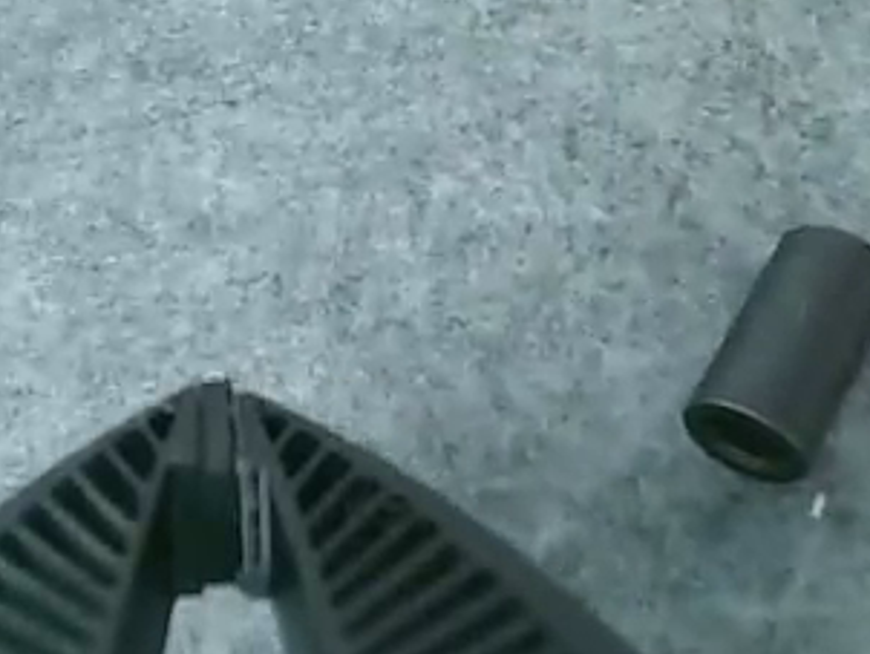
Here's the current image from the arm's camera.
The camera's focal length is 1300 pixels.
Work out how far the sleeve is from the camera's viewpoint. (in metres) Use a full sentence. In camera coordinates, the sleeve has a depth of 0.178 m.
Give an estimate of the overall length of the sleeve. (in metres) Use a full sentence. The overall length of the sleeve works out to 0.037 m.
